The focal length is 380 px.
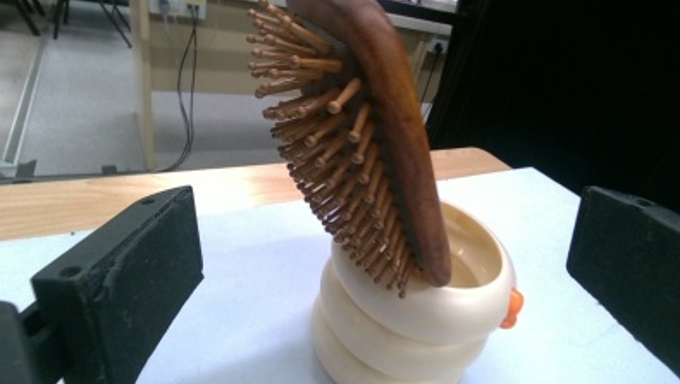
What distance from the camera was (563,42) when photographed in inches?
40.50

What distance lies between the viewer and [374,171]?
113 millimetres

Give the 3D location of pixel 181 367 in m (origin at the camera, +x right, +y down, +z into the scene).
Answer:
(-0.091, 0.101, 0.215)

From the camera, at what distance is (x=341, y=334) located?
20.4 cm

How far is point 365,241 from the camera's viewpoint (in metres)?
0.14

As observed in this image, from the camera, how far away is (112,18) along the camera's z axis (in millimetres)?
2849

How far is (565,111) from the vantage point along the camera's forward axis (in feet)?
3.39

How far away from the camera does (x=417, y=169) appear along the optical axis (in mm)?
108

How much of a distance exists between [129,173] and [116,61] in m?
1.40

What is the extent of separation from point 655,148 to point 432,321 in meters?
0.97

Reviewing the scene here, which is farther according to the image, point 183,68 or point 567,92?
point 183,68

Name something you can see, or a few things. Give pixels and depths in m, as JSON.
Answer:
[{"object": "hairbrush", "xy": [367, 133], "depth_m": 0.103}, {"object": "holder", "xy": [410, 326], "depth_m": 0.175}]

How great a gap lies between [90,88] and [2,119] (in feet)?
1.63

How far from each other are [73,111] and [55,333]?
7.344 ft

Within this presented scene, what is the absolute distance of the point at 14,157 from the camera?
146.6cm

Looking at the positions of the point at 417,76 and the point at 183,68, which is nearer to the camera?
the point at 183,68

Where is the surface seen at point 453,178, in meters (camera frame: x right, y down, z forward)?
(0.157, -0.019, 0.515)

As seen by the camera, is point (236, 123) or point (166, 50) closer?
point (166, 50)
